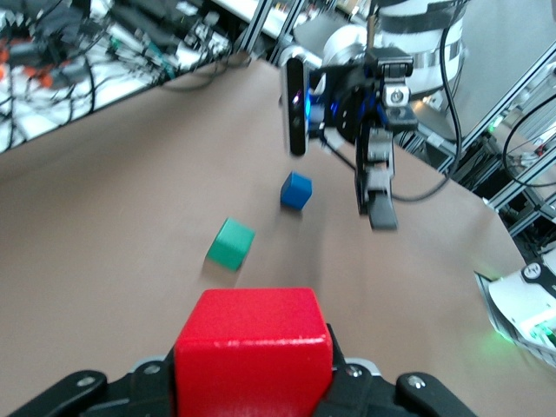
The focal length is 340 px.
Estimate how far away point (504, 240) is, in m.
1.17
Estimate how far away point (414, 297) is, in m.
0.68
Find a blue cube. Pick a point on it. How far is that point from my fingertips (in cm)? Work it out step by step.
Where the fingertips would meet: pixel (259, 339), depth ≈ 16.4 cm
Blue cube: pixel (295, 190), depth ≈ 66.9 cm
Forward = object depth - fingertip depth = 66.9 - 16.4 = 50.5 cm
Right of the fingertips ≈ 4.0 cm
Down from the fingertips ≈ -10.5 cm
Total distance = √(forward² + right² + down²) = √(50.5² + 4.0² + (-10.5)²) = 51.7 cm
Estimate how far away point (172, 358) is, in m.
0.12
